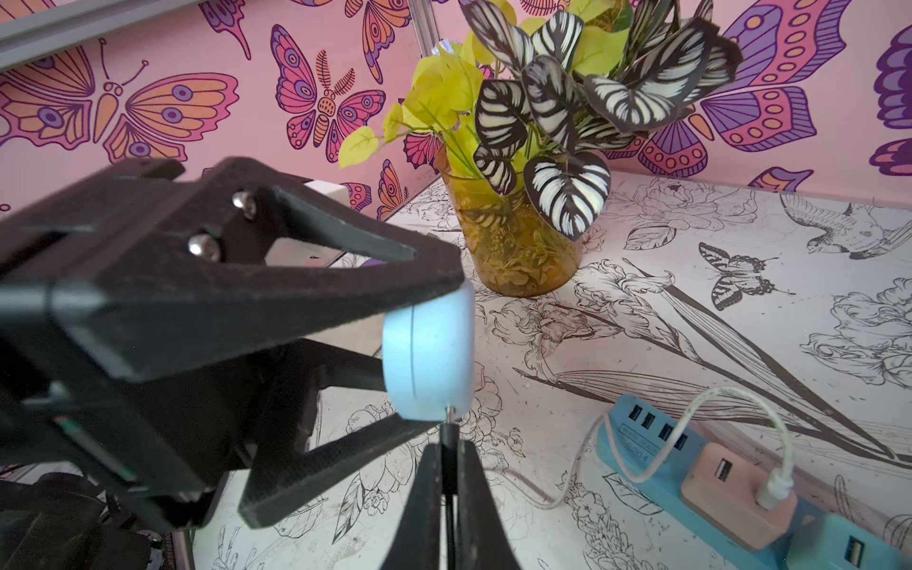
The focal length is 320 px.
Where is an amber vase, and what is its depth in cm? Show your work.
Position in the image: (527, 260)
Edges: (436, 157), (556, 288)
Apparent size = sqrt((556 - 436)**2 + (288 - 157)**2) = 178 px
Actual size ~ 20.4 cm
Distance = focal length * actual size / apparent size = 320 * 20.4 / 178 = 36.7 cm
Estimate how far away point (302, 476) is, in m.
0.11
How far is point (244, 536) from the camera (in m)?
0.30
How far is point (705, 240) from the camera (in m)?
0.38
